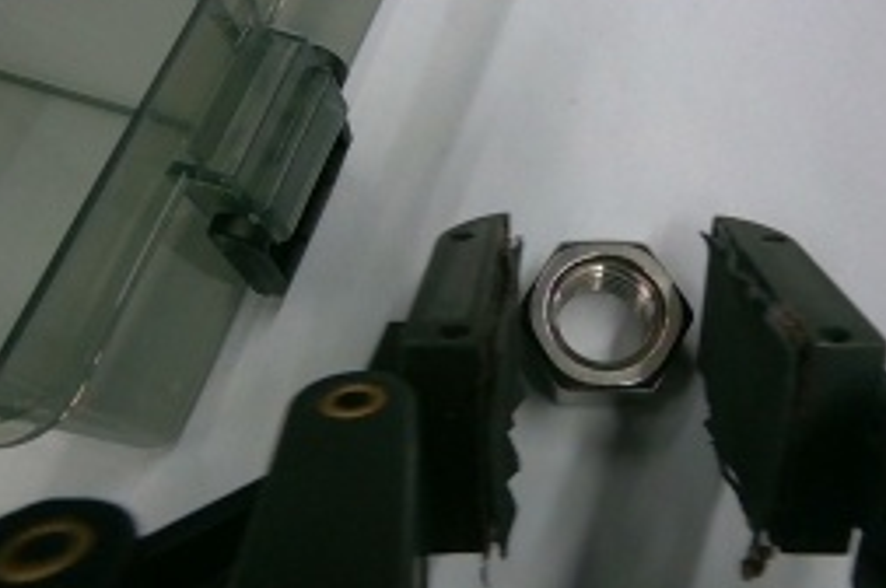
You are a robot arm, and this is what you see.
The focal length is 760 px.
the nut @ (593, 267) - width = 0.8 inches
